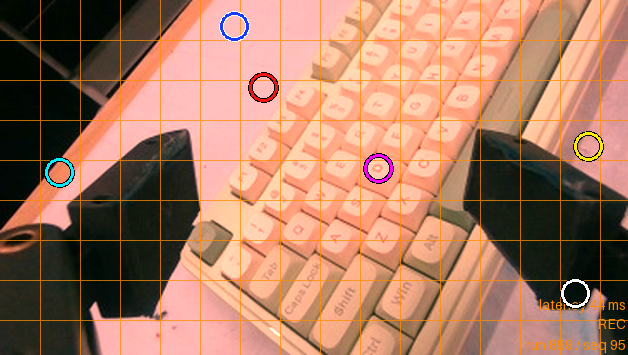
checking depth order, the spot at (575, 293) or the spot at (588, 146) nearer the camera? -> the spot at (575, 293)
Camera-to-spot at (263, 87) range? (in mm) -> about 298 millimetres
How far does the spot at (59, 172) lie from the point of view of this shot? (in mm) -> about 412 millimetres
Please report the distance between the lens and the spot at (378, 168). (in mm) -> about 173 millimetres
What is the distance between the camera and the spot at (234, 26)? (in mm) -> about 371 millimetres
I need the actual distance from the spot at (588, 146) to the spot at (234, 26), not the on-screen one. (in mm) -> about 319 millimetres
